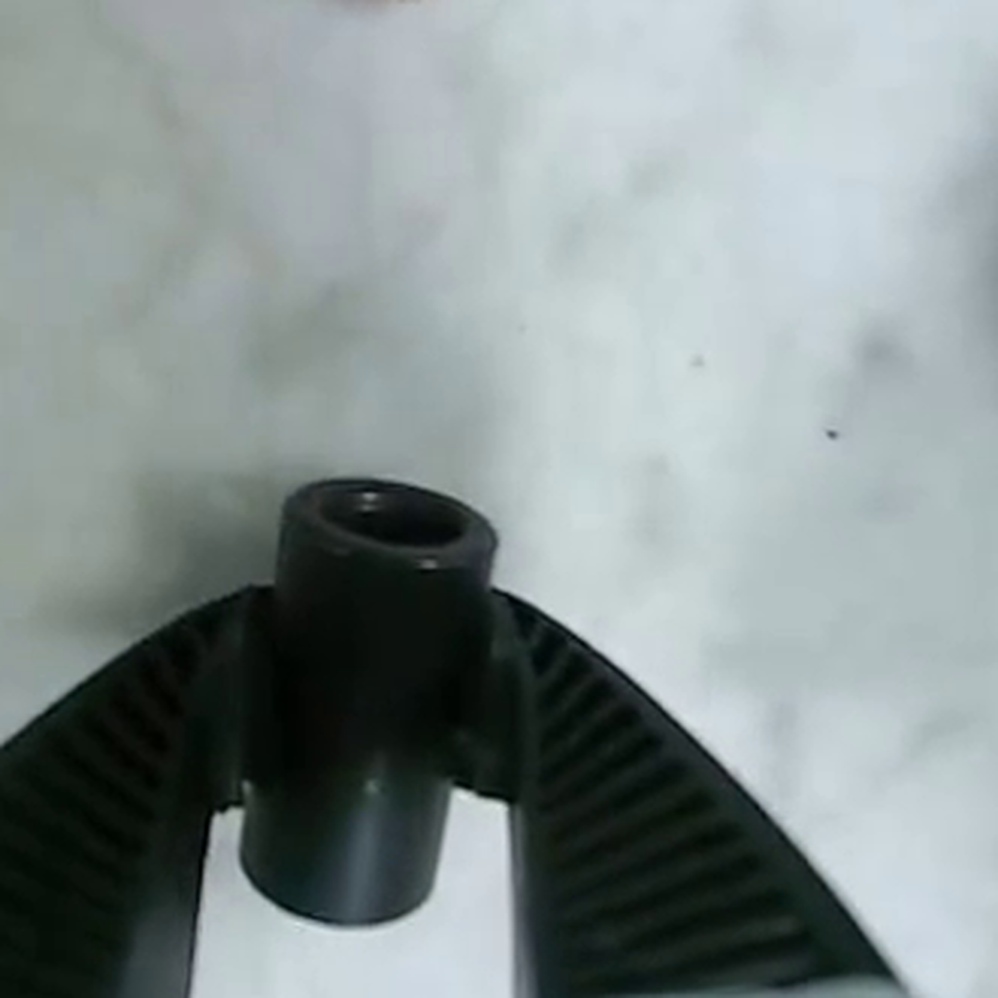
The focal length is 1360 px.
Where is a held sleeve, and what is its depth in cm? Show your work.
Pixel: (367, 712)
Endpoints: (375, 924), (385, 483)
Size in the image = sqrt((385 - 375)**2 + (924 - 483)**2) = 441 px
Actual size ~ 3.7 cm
Depth = focal length * actual size / size in the image = 1360 * 3.7 / 441 = 11.4 cm
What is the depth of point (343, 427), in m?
0.12
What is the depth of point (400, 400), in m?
0.12
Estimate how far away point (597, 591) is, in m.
0.12
